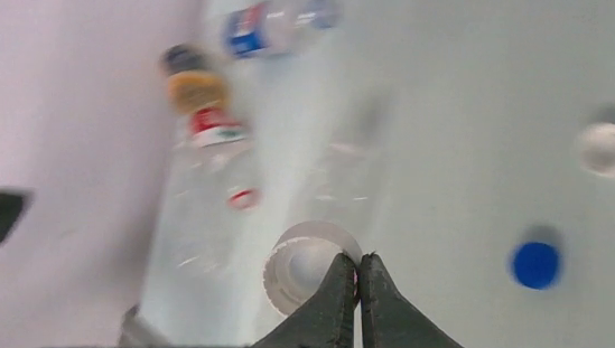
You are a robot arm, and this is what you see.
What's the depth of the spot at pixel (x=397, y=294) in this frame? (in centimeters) The depth is 10.4 cm.
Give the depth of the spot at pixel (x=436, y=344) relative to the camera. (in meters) It's 0.076 m away.
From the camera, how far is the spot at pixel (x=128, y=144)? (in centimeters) Approximately 82.2 cm.
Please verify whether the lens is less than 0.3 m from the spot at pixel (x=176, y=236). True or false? false
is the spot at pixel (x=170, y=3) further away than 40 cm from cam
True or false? true
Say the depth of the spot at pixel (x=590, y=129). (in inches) About 11.0 in.
